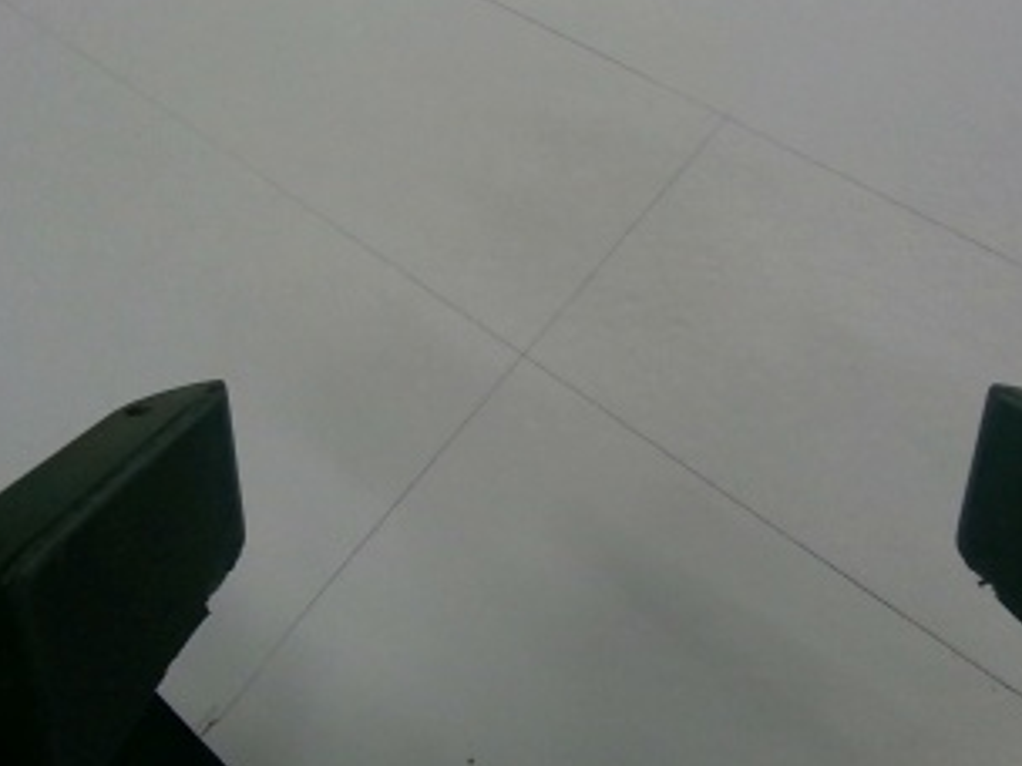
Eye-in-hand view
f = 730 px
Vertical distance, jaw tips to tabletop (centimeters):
6
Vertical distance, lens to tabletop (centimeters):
17
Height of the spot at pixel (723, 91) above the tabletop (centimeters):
0
